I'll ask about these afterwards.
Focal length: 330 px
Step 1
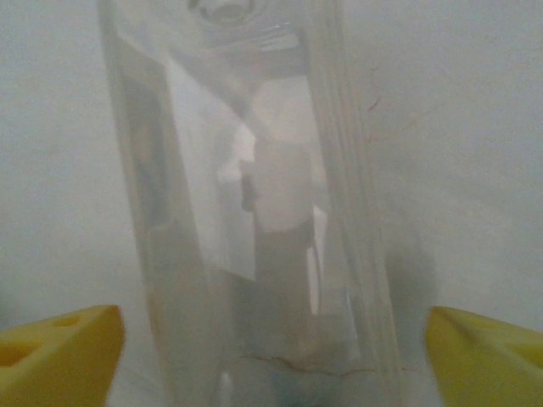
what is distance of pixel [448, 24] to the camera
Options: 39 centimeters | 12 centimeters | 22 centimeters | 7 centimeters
12 centimeters

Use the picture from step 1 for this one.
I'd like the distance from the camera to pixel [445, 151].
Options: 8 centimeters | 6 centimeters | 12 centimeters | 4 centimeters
12 centimeters

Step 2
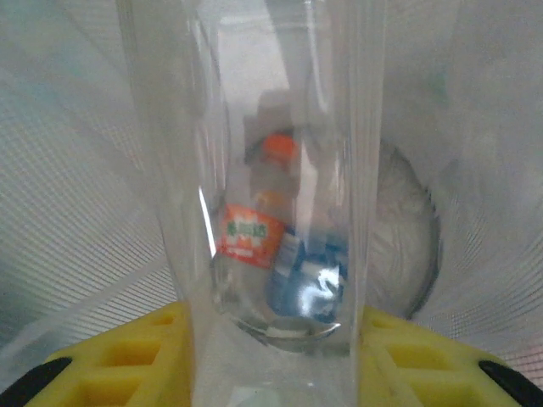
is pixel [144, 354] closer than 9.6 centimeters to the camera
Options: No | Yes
Yes

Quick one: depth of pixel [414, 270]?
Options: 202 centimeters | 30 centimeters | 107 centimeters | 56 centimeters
30 centimeters

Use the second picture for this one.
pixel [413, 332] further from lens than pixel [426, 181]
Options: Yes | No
No

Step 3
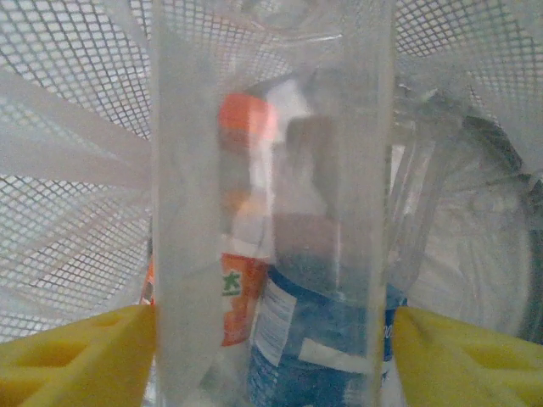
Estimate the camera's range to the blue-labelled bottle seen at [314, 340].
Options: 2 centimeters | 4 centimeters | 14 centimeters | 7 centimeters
14 centimeters

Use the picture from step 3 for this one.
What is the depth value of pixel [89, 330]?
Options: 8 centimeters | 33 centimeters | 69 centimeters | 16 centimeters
8 centimeters

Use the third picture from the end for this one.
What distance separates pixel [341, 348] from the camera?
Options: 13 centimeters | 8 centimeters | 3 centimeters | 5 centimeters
13 centimeters

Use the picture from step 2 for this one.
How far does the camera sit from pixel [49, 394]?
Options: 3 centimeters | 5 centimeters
5 centimeters

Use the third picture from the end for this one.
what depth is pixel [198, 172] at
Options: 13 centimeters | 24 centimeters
13 centimeters

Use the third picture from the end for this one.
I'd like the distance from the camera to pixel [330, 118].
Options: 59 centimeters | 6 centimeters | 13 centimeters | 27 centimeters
13 centimeters

